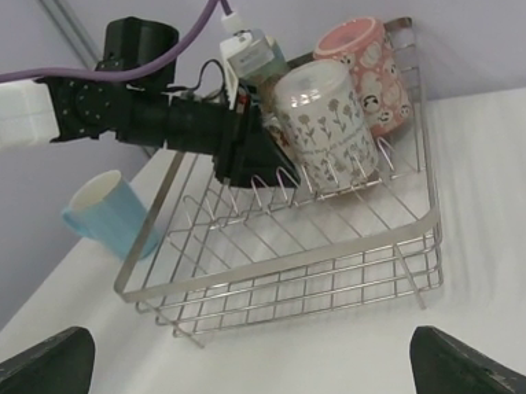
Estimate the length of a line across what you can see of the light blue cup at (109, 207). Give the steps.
Real span ≈ 9.1 cm
Opposite edges: (92, 238), (125, 181)
Apparent span = sqrt((125 - 92)^2 + (238 - 181)^2) = 66 px
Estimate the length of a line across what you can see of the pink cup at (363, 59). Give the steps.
Real span ≈ 13.6 cm
Opposite edges: (338, 26), (407, 118)
Apparent span = sqrt((407 - 338)^2 + (118 - 26)^2) = 115 px
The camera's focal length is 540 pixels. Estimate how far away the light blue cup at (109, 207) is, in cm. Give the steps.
Depth = focal length * real span / apparent span = 540 * 9.1 / 66 = 74.5 cm
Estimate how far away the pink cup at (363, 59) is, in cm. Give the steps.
Depth = focal length * real span / apparent span = 540 * 13.6 / 115 = 63.9 cm
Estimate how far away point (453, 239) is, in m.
0.516
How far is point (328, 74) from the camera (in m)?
0.556
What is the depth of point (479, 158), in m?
0.584
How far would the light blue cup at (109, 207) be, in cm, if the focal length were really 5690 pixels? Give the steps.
Depth = focal length * real span / apparent span = 5690 * 9.1 / 66 = 784.5 cm
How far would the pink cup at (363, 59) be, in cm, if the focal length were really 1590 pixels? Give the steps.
Depth = focal length * real span / apparent span = 1590 * 13.6 / 115 = 188.0 cm
